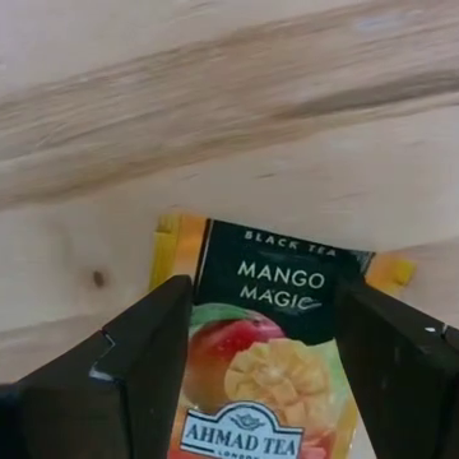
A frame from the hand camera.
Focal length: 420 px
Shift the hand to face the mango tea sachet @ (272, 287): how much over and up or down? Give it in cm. right 0.0 cm, then up 0.6 cm
